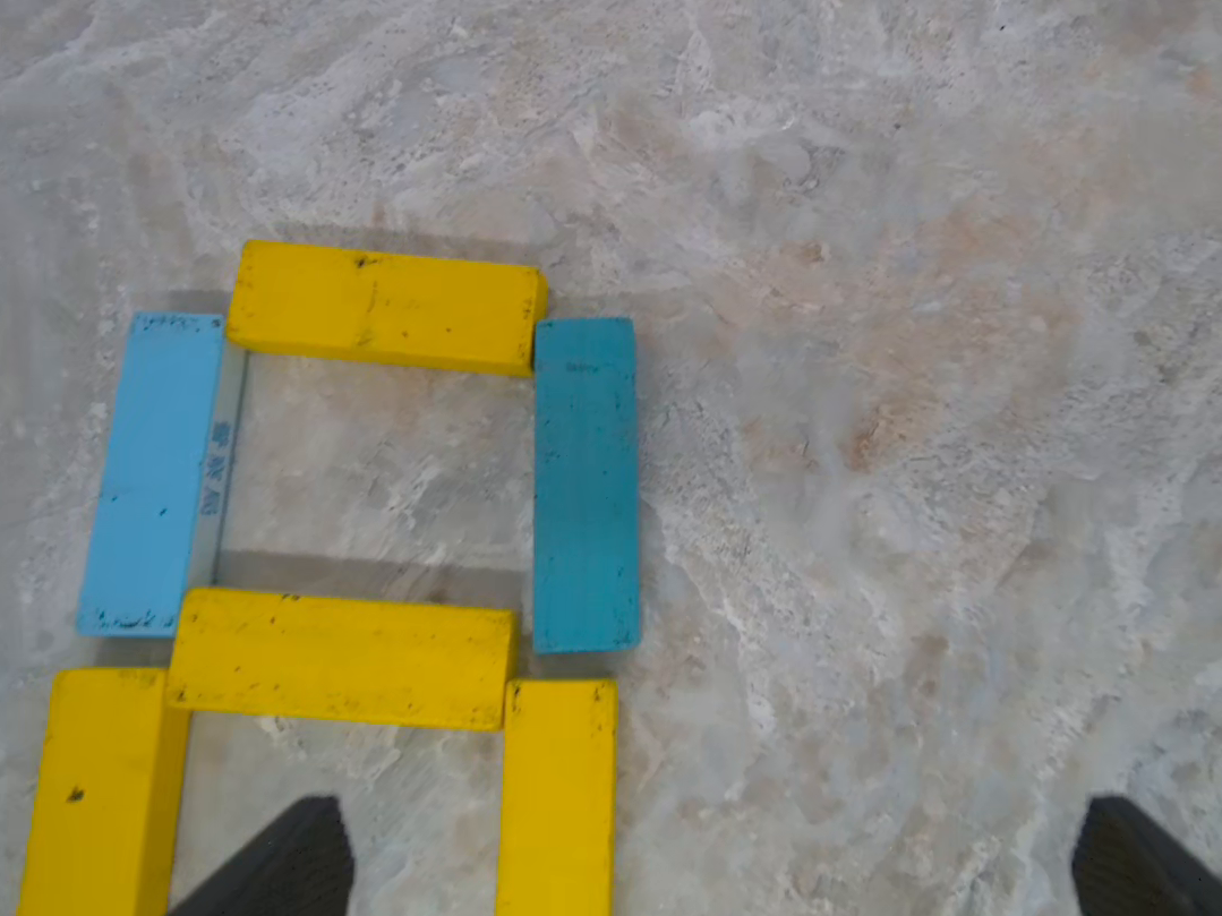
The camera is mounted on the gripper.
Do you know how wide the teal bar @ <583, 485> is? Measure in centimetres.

The physical width of the teal bar @ <583, 485> comes out to 3.0 centimetres.

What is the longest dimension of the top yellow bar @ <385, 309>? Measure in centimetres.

From one end to the other, the top yellow bar @ <385, 309> is roughly 9.1 centimetres.

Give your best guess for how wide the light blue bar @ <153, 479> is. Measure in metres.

For the light blue bar @ <153, 479>, the width is 0.029 metres.

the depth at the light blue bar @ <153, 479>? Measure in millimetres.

The camera is separated from the light blue bar @ <153, 479> by 218 millimetres.

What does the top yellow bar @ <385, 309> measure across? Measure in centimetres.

To grasp the top yellow bar @ <385, 309>, the gripper must open about 3.2 centimetres.

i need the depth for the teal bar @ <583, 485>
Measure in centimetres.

Along the camera's viewing axis, the teal bar @ <583, 485> is 22.1 centimetres out.

